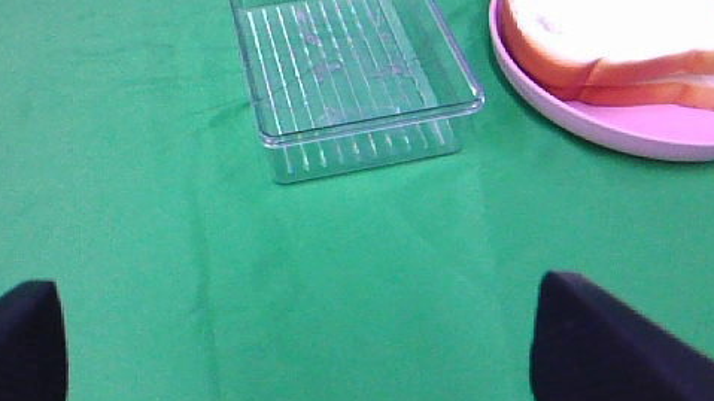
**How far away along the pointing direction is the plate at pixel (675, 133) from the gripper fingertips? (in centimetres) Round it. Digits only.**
33

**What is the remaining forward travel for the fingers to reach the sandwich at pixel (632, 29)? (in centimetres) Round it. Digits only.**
34

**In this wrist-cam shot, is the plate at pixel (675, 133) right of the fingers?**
Yes

